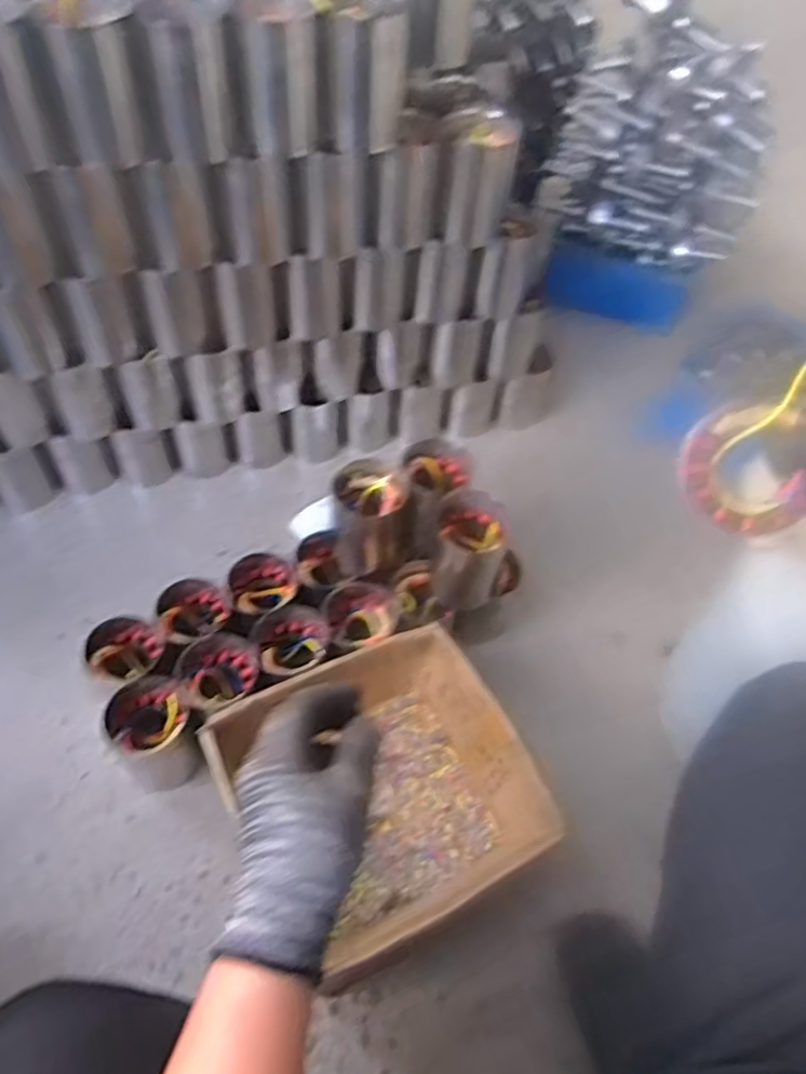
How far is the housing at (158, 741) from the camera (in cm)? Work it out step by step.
Opposite edges: (152, 676), (152, 792)
Physical span ≈ 14.0 cm
Span in pixels = 792 − 676 = 116 px
Focal length ≈ 730 px
Distance from the camera = focal length × physical span / span in pixels = 730 × 14.0 / 116 = 88.1 cm
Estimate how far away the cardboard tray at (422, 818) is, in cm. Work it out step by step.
Opposite edges: (312, 670), (446, 922)
Physical span ≈ 33.0 cm
Span in pixels = √((446 − 312)² + (922 − 670)²) = 285 px
Distance from the camera = focal length × physical span / span in pixels = 730 × 33.0 / 285 = 84.5 cm
